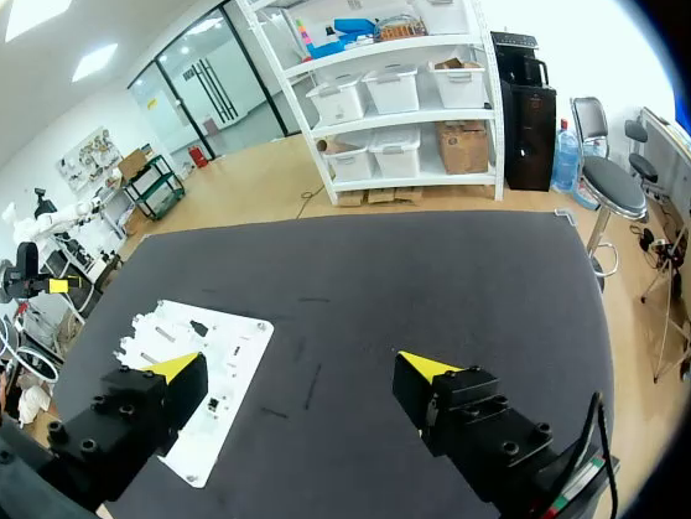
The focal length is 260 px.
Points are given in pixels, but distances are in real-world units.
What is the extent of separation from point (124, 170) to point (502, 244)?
12.111 feet

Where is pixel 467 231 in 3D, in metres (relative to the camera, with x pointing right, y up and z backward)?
(0.187, 0.044, -0.369)

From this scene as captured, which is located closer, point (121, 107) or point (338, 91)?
point (338, 91)

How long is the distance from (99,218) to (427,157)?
4.033m

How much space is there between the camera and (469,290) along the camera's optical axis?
304 millimetres

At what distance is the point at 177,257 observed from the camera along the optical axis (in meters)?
0.562

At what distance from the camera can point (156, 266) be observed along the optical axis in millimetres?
566

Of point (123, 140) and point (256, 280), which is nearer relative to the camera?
point (256, 280)

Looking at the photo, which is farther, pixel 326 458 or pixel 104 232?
pixel 104 232

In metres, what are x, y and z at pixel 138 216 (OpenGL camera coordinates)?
(-2.843, 0.637, -2.769)

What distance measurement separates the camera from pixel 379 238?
0.410 meters

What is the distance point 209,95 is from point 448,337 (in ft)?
12.464

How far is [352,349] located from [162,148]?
4630 millimetres

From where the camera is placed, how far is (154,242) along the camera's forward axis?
2.241 ft

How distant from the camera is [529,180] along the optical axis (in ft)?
3.996

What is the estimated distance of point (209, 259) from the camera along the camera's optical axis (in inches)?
19.89

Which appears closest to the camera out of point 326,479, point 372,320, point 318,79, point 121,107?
point 326,479

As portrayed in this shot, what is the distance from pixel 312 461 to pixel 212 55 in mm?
3758

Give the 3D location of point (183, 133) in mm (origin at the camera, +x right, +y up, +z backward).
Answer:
(-2387, 1977, -3102)

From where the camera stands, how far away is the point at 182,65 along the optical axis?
89.27 inches

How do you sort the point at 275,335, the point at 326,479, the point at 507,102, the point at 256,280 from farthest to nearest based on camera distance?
the point at 507,102 > the point at 256,280 > the point at 275,335 > the point at 326,479

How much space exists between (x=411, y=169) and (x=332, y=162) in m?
0.468

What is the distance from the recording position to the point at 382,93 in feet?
3.686
